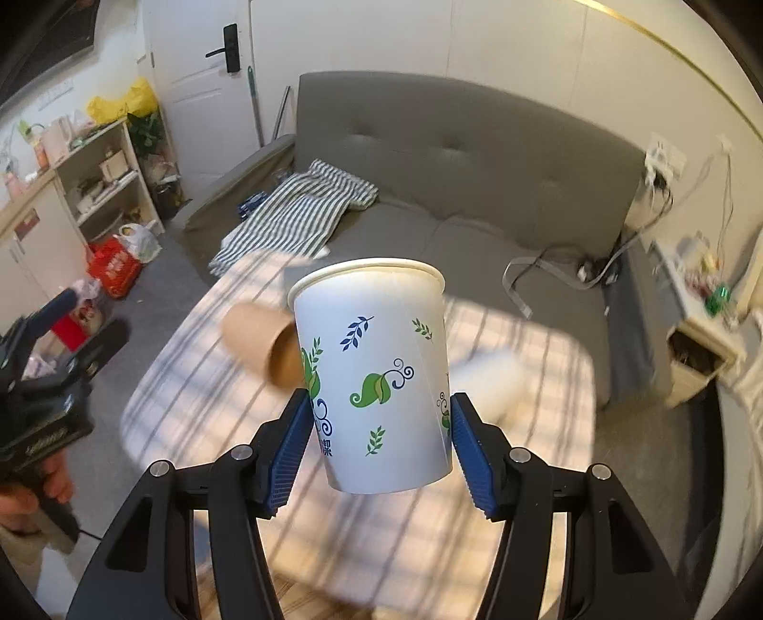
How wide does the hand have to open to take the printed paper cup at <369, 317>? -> Just about 0.051 meters.
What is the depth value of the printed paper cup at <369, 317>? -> It's roughly 0.094 meters from the lens.
